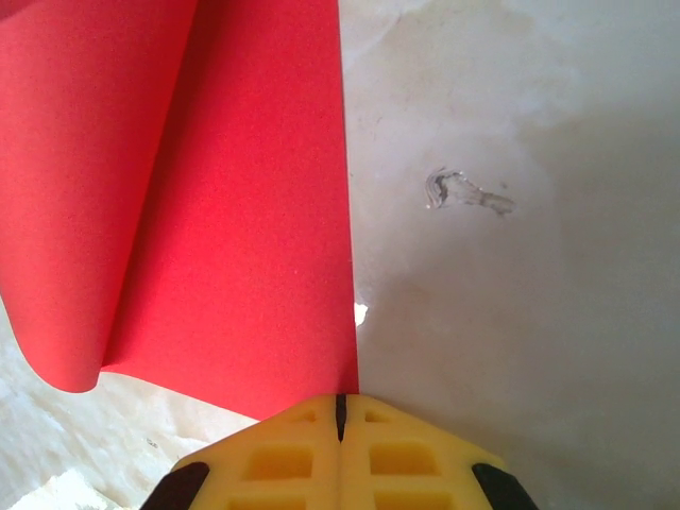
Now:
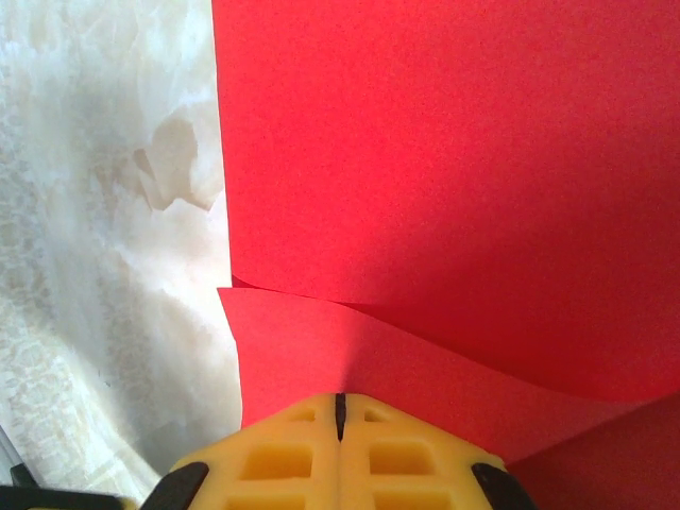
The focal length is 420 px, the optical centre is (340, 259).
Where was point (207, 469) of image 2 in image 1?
on the gripper
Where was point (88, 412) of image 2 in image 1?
out of view
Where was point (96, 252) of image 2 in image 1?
out of view
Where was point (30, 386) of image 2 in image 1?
out of view
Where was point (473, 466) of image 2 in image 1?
on the gripper
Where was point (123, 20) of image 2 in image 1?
out of view
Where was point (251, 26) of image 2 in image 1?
out of view
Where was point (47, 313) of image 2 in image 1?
out of view
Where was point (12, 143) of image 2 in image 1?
out of view
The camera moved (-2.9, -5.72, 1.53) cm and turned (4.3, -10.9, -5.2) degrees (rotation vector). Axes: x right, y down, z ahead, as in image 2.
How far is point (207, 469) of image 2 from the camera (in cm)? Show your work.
Same point in image 1: it moves with the camera, so can't triangulate
Depth by eye ≈ 6.2 cm
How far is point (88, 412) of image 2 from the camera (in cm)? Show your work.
Same point in image 1: out of view, so can't triangulate
Depth by eye ≈ 23.3 cm
